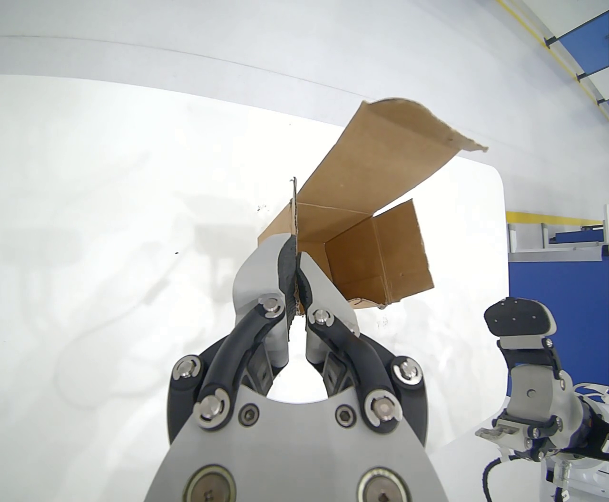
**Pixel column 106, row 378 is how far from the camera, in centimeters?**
22.6 centimeters

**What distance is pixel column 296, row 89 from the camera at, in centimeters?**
109.5 centimeters

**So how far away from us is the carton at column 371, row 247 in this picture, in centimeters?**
19.6 centimeters

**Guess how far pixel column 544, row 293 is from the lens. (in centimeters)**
82.4 centimeters

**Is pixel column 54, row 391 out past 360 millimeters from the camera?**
no

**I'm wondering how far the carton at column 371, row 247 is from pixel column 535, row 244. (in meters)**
2.870 meters

